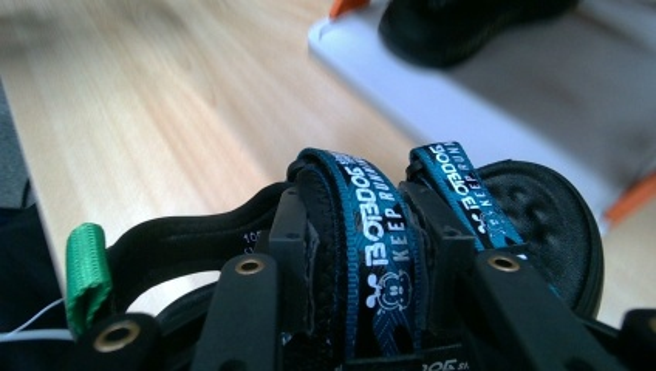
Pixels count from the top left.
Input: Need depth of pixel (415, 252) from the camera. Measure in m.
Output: about 0.080 metres
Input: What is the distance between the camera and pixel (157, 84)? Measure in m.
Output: about 0.260 metres
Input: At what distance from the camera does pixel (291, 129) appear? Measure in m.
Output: about 0.230 metres
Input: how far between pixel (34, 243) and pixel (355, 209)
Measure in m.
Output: about 0.310 metres
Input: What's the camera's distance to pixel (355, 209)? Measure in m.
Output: about 0.084 metres
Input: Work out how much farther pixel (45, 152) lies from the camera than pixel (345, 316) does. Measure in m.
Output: about 0.153 metres
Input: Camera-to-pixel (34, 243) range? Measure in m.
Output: about 0.270 metres
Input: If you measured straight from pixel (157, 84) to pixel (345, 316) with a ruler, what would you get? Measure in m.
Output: about 0.254 metres
